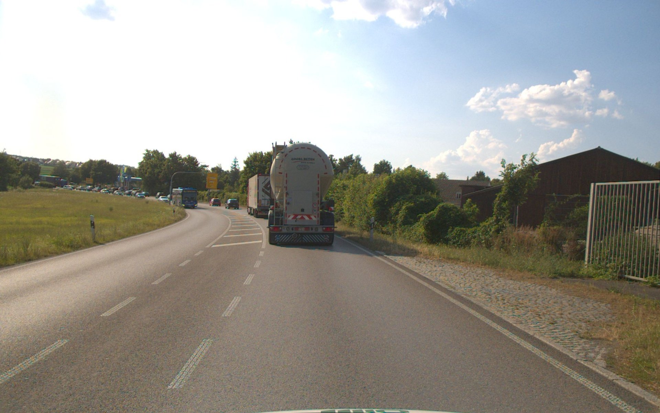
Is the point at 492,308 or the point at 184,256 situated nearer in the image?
the point at 492,308

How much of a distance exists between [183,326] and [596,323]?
18.7 ft

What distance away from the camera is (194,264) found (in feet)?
46.1

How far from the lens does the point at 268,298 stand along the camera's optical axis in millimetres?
9127

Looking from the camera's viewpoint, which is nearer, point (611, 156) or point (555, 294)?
point (555, 294)

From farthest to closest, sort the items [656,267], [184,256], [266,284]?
[184,256]
[656,267]
[266,284]

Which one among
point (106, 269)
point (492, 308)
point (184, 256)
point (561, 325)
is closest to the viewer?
point (561, 325)

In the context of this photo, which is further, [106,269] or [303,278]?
[106,269]

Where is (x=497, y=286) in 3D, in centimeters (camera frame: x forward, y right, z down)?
(1155, 338, 164)

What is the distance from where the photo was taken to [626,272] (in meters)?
14.7

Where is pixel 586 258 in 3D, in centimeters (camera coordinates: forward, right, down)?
(1648, 746, 158)

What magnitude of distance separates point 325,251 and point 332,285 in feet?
25.3

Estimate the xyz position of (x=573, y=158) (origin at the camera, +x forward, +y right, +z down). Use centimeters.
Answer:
(4759, 2044, -361)

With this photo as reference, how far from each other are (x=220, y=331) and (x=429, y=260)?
10.6 meters

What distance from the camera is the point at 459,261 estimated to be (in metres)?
16.5

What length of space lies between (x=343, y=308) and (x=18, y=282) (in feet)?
22.5

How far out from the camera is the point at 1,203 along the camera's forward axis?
5537 cm

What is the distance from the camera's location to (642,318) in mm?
8228

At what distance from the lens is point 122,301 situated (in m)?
8.63

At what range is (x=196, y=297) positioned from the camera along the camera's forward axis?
9.17 metres

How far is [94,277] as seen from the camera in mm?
11423

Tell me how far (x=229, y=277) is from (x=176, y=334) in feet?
16.4

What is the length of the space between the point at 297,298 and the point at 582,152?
44.2 metres
